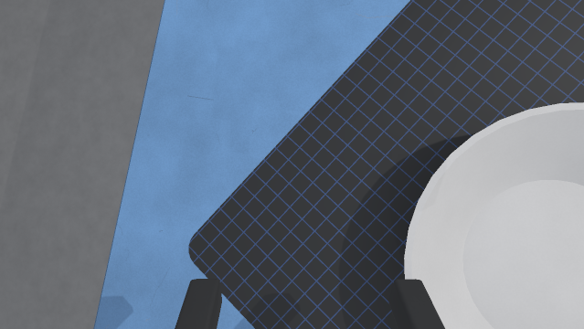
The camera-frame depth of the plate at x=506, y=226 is 15 cm.
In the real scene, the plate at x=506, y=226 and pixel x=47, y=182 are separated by 145 cm, point to point.
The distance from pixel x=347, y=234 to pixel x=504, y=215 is 7 cm.
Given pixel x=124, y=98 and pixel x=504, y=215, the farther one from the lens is pixel x=124, y=98.
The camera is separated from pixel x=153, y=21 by 117 cm.
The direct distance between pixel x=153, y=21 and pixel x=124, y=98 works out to 31 cm.
